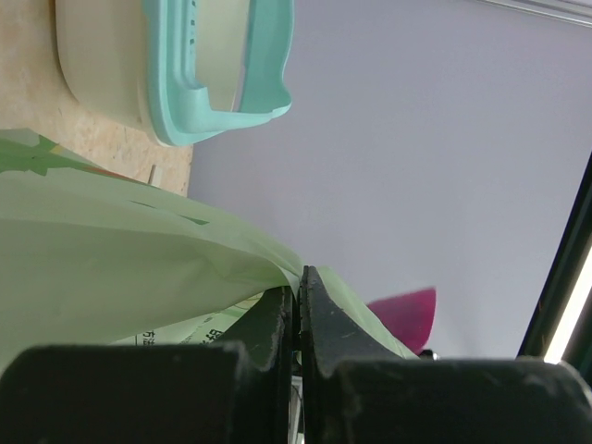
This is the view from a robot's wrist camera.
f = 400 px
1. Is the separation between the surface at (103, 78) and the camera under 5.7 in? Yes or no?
No.
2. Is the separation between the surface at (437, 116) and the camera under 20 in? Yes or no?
No.
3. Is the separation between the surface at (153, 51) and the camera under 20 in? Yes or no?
Yes.
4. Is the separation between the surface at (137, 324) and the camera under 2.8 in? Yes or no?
No.
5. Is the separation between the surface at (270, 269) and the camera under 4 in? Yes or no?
No.
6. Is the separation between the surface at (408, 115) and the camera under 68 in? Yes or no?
Yes.
